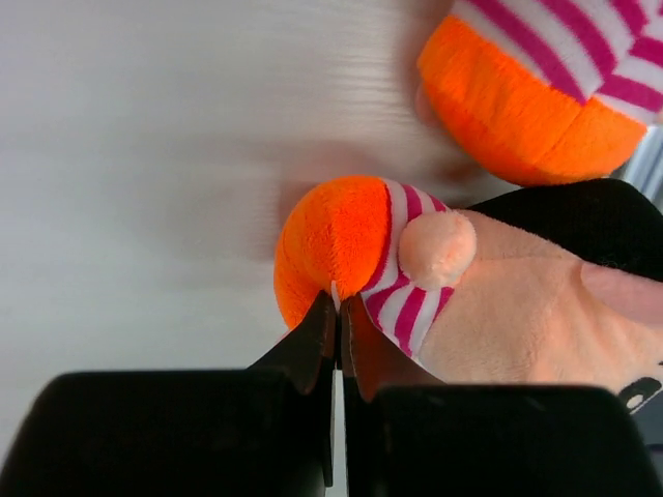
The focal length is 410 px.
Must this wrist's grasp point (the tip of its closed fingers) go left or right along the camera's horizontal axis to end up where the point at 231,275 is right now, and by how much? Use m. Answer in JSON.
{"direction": "left", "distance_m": 0.058}

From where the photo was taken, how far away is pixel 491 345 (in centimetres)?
15.0

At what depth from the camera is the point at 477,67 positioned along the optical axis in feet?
0.494

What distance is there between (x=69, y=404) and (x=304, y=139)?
170 millimetres

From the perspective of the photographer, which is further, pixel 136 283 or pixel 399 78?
pixel 136 283

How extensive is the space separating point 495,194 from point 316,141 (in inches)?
3.86

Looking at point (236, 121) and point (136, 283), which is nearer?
point (236, 121)

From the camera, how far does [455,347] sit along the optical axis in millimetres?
154

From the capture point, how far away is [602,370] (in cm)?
14.7

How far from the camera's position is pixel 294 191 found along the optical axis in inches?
7.92

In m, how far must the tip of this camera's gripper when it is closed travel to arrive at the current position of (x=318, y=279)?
0.019

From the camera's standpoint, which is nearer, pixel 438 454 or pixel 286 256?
pixel 438 454

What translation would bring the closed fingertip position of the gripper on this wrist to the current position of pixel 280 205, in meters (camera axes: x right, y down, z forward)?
(-0.029, -0.041, 0.055)

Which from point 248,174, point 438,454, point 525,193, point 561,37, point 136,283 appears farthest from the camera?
point 136,283

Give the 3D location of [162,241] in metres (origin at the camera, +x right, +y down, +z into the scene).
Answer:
(-0.090, -0.004, 0.207)

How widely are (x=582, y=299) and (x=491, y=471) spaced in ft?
0.472

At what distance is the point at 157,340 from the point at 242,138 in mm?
131

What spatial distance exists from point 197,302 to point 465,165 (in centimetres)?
16.2

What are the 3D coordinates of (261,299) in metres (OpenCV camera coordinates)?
(-0.042, 0.029, 0.229)

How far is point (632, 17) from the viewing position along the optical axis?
135 mm

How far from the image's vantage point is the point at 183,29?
0.542ft

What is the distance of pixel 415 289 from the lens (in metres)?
0.150

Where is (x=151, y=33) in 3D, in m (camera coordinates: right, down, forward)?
(-0.076, -0.089, 0.165)

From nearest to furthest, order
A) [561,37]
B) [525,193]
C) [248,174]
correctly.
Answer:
[561,37]
[525,193]
[248,174]

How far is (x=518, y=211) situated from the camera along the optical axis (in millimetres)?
169

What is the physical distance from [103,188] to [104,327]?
0.277 ft

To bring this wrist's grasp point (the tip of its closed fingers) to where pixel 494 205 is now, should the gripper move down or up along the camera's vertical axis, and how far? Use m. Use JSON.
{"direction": "up", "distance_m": 0.038}
